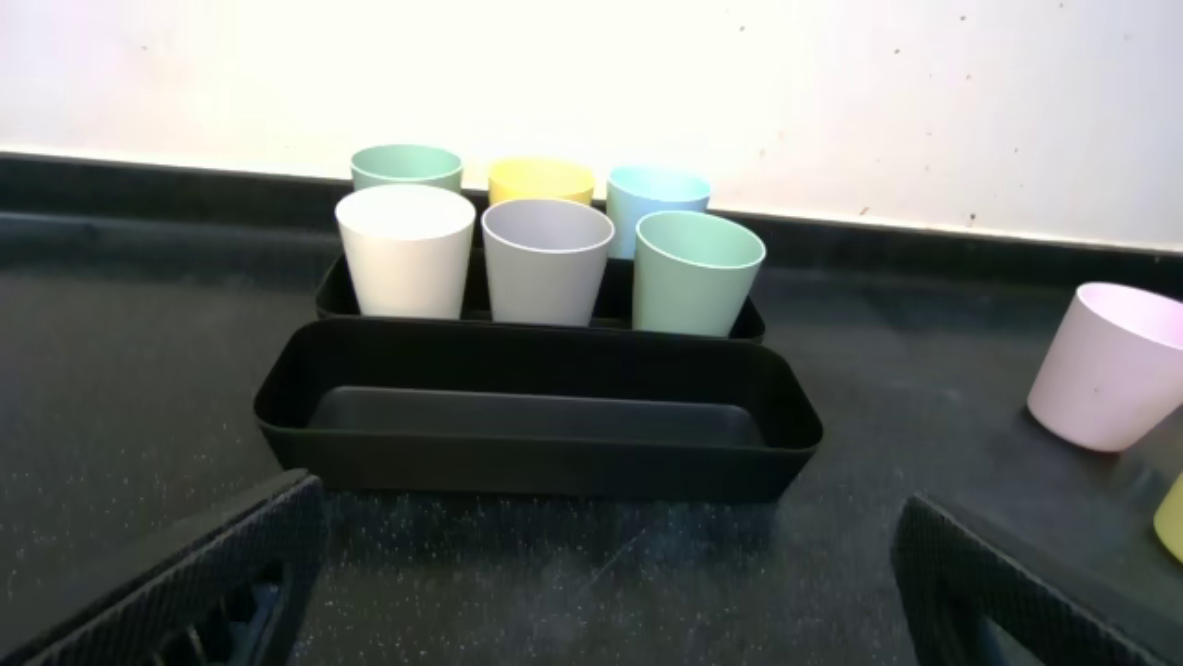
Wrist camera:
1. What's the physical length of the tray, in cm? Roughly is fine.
26 cm.
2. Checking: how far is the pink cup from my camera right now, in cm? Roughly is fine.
34 cm.
